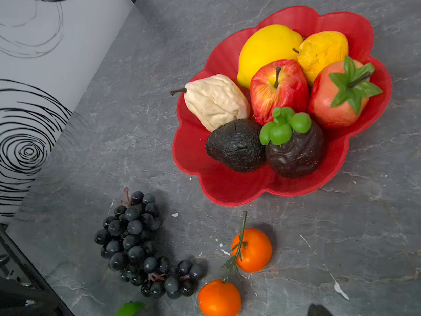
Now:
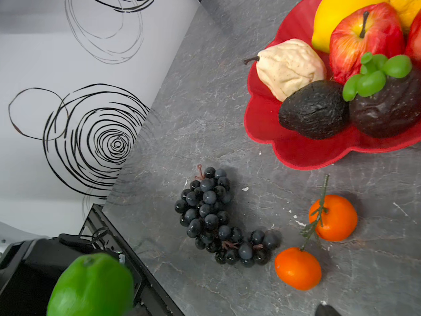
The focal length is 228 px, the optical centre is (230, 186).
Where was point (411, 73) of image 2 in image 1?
[310, 129]
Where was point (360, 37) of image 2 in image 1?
[274, 87]
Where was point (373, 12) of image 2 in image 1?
[285, 67]
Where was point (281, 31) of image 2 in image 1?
[209, 62]
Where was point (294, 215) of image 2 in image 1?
[220, 244]
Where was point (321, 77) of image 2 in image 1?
[244, 114]
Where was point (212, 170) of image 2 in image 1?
[140, 195]
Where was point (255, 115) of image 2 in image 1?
[184, 143]
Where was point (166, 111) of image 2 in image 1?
[91, 119]
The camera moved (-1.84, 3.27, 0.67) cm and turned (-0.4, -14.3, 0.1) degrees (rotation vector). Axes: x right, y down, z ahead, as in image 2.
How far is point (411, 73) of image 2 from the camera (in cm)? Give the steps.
Match in image 1: (310, 129)
Lens distortion: small, but non-square pixels can throw off triangulation
Depth by eye: about 18.0 cm
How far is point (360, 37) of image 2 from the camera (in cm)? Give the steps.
Match in image 1: (274, 87)
Lens distortion: small, but non-square pixels can throw off triangulation
Depth by eye: about 21.5 cm
